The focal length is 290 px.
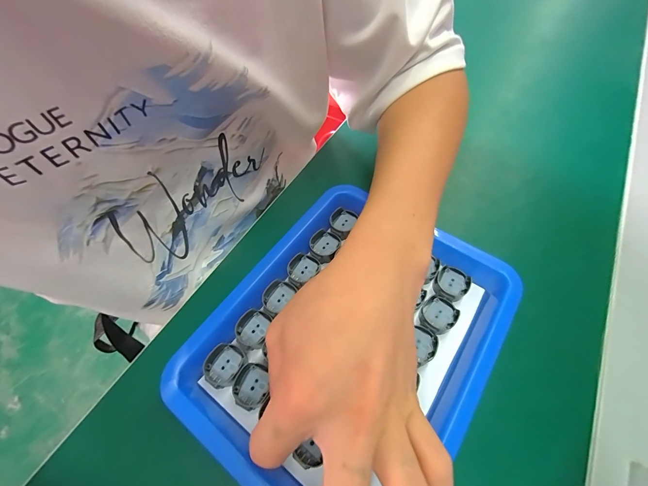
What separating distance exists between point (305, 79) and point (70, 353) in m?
1.19

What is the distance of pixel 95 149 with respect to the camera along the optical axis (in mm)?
176

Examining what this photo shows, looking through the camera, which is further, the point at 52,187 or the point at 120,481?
the point at 120,481

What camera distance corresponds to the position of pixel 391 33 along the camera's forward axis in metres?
0.22

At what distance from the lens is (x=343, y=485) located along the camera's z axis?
0.394ft

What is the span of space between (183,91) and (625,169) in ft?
1.40

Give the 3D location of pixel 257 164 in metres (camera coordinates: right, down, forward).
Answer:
(-0.063, -0.075, 0.280)

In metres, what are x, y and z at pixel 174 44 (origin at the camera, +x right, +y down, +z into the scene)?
(-0.081, -0.107, 0.159)

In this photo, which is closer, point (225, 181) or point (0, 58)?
point (0, 58)

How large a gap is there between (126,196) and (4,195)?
0.06m

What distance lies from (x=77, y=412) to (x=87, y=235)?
3.273ft

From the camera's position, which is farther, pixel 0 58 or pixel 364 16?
pixel 364 16

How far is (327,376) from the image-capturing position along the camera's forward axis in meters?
0.13

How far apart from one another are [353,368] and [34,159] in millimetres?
197

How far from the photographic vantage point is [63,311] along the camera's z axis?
1.02 meters

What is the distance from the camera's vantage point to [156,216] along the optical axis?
0.772 ft

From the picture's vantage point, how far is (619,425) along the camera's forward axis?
0.633ft

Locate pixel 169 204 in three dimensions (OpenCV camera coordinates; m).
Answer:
(-0.125, -0.031, 0.239)

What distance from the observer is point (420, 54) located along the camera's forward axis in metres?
0.23

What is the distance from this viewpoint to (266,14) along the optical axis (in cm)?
20.1

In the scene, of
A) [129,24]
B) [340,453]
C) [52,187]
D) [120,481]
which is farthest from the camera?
[120,481]

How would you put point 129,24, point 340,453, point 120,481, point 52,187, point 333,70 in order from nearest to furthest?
point 340,453 < point 129,24 < point 52,187 < point 120,481 < point 333,70

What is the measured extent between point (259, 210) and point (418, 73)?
7.48 inches
